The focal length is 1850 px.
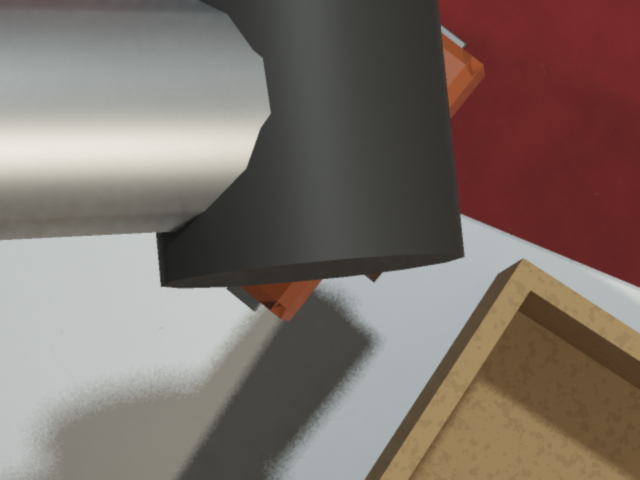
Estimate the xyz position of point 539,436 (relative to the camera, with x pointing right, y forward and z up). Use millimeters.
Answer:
(111, 934, -99)

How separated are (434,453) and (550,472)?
59mm

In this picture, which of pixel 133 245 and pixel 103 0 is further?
pixel 133 245

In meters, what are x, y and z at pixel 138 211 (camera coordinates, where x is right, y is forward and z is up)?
(-0.048, 0.487, 0.008)

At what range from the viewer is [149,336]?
37.04 inches

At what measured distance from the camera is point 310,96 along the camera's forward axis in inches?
19.35

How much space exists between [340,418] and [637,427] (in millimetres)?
150

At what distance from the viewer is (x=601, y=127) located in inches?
69.08

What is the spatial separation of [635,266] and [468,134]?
0.659 ft

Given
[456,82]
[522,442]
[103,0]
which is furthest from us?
[522,442]

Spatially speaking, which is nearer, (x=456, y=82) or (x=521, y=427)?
(x=456, y=82)

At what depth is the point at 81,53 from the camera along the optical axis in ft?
1.529

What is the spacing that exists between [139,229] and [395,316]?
0.452m

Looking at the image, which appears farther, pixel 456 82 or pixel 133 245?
pixel 133 245

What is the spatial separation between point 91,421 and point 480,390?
0.649ft

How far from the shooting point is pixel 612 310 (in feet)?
3.090

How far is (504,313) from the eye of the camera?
0.822 metres

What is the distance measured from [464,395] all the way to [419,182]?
445mm

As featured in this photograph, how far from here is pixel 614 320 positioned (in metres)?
0.821

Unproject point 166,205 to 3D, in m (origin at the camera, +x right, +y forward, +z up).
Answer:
(-0.041, 0.490, 0.009)

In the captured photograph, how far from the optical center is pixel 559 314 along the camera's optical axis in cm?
84.2

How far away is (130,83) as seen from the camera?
0.471 meters

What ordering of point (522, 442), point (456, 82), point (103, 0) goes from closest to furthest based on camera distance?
point (103, 0), point (456, 82), point (522, 442)
